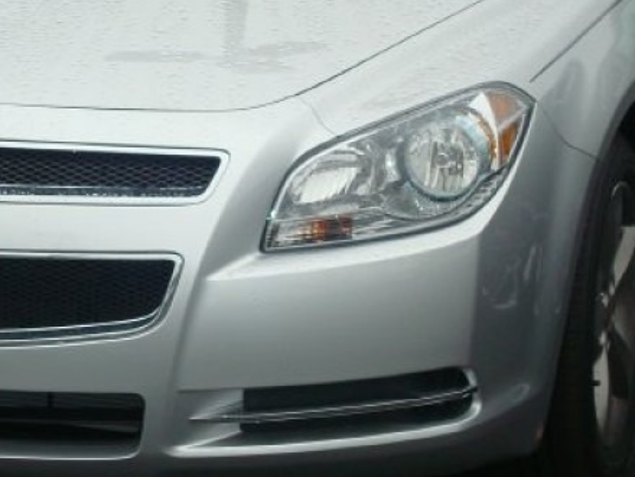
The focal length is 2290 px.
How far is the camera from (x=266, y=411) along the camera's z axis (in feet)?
12.3

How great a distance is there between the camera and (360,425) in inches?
151

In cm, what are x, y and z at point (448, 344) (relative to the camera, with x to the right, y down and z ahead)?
(21, 17, 376)

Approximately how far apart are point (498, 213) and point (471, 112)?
19 cm

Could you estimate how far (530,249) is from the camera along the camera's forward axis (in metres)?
3.86

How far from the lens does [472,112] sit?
3.88 metres

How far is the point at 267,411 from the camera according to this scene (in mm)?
3757

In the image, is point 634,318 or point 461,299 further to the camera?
point 634,318

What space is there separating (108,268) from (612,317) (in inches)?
43.7

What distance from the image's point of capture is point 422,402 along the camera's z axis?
3.82m

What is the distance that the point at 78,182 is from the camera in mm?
3713

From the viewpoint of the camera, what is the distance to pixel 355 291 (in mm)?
3693

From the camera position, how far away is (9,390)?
375 cm

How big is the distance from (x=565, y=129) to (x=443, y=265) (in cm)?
42

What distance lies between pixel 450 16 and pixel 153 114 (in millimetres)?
685

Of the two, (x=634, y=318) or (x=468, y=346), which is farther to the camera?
(x=634, y=318)

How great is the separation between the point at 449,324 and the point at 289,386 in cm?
28

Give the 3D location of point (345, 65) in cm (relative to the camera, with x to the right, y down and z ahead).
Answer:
(5, -30, 397)

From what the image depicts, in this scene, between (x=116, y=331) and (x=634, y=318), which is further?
(x=634, y=318)

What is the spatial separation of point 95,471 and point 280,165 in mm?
598

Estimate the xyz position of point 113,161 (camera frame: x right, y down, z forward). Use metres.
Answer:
(-0.33, -0.13, 3.73)
